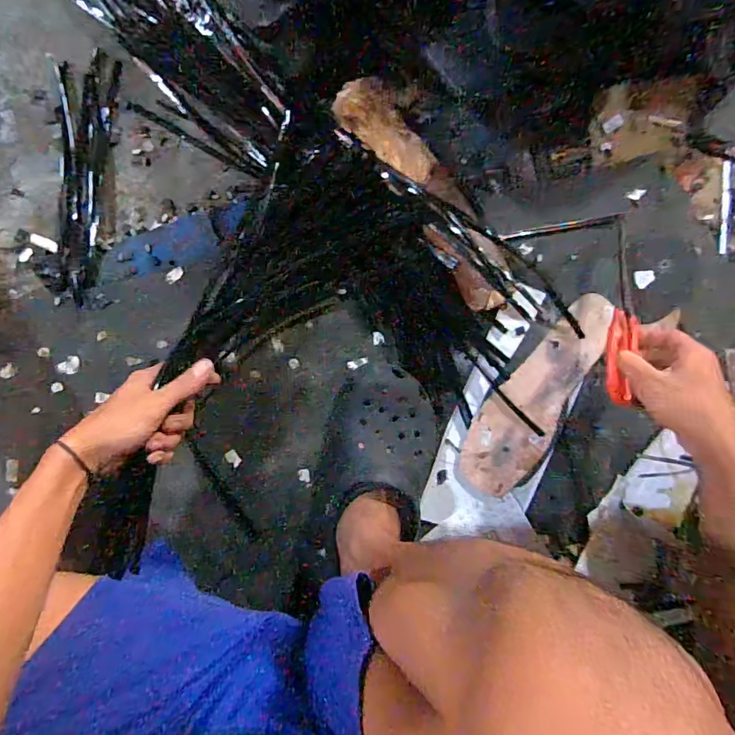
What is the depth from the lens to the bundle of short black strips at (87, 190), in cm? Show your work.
Edges: (89, 61), (86, 295)
Actual size across the line of sight ≈ 25.1 cm
Apparent size = √((89 - 86)² + (295 - 61)²) = 234 px
Focal length ≈ 470 px
Distance from the camera = focal length × actual size / apparent size = 470 × 25.1 / 234 = 50.4 cm
